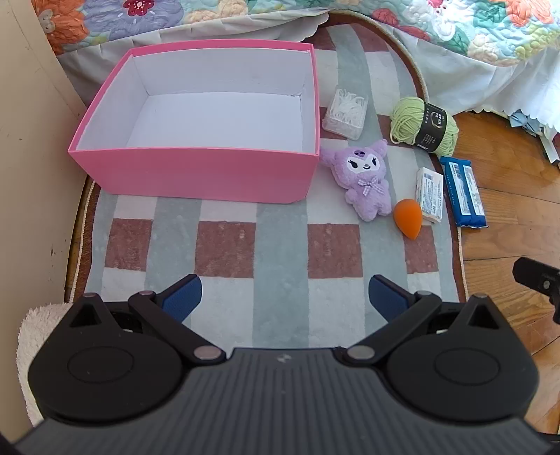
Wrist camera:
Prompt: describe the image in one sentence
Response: A black two-fingered gripper hovers over a checkered rug holding an open pink box, a purple plush toy, green yarn and a few other small items, next to a quilt-covered bed.

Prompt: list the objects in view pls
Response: pink box, purple plush, green yarn, orange item, blue packet, two small whitish packs

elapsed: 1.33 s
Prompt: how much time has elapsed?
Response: 1.33 s

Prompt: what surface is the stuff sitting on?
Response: Mostly a grey, white and brown checkered rug on a wooden floor.

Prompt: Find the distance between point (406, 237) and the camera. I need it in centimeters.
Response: roughly 33.1 centimeters

